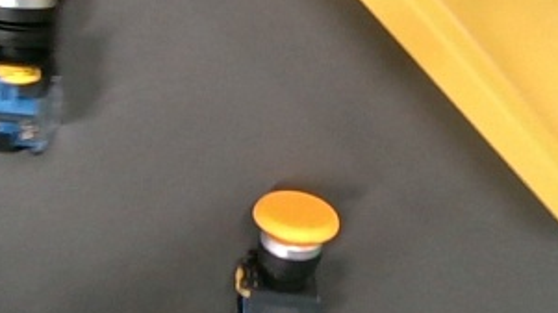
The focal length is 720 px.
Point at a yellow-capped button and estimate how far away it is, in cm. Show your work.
Pixel: (295, 215)
Endpoints: (253, 218), (338, 218)
Span in the image = 338 − 253 = 85 px
True span ≈ 3.9 cm
Distance from the camera = focal length × true span / span in the image = 720 × 3.9 / 85 = 33.0 cm
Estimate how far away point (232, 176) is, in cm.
33.4
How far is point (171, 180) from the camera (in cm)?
33.2
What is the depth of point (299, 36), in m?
0.31
